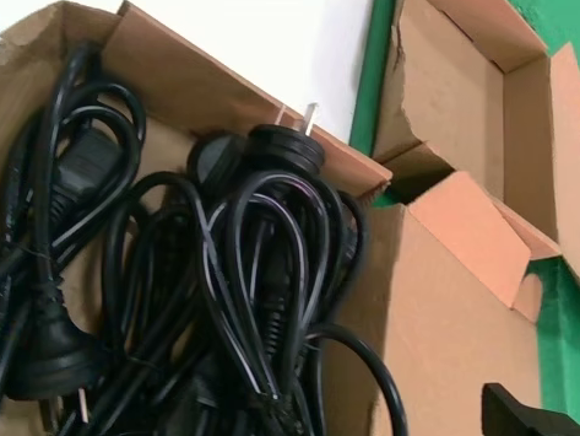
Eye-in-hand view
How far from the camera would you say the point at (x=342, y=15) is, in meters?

0.399

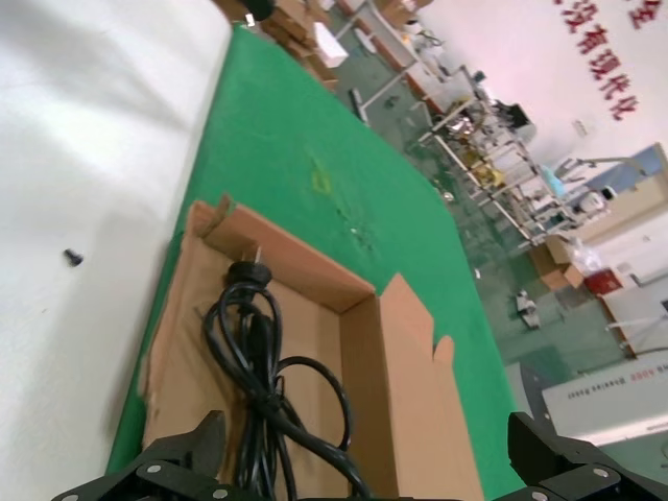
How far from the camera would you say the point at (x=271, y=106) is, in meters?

0.577

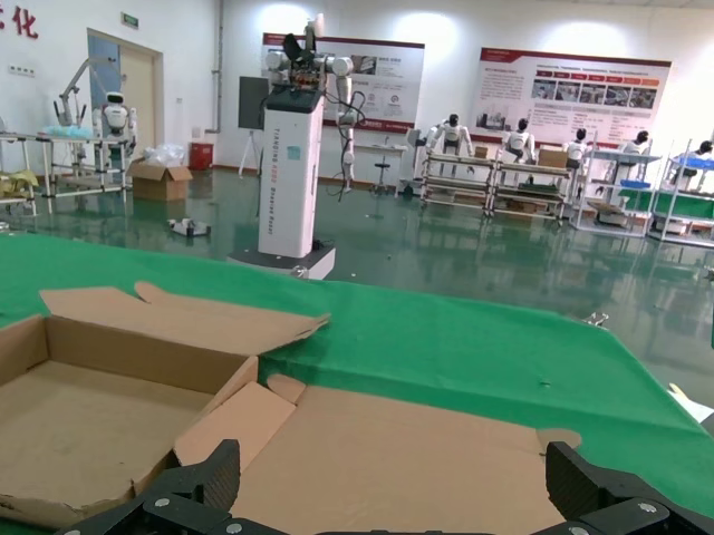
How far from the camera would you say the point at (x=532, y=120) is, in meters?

6.297

